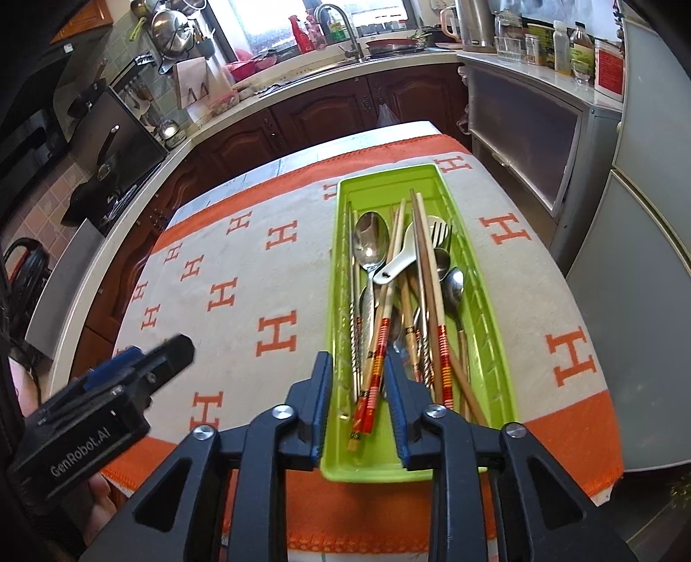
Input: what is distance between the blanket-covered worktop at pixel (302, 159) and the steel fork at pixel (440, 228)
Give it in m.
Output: 0.383 meters.
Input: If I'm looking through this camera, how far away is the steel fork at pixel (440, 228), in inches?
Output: 9.1 inches.
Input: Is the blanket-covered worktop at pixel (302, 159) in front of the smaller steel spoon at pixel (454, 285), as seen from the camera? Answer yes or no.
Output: No.
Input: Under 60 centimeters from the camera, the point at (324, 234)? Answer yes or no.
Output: Yes.
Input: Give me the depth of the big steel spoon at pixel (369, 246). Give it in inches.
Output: 10.0 inches.
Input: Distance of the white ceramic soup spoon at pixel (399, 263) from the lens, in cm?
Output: 22.5 centimeters.
